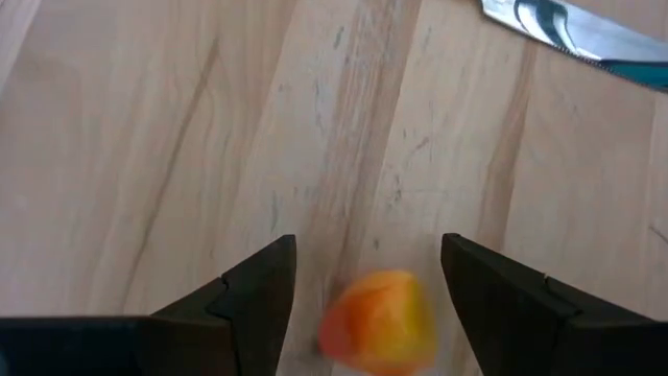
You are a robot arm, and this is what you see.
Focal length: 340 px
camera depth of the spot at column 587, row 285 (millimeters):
115
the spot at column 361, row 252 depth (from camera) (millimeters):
115
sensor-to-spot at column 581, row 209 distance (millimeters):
119
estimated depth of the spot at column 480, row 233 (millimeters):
117
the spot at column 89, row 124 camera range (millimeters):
121
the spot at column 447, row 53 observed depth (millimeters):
126
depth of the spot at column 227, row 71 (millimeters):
124
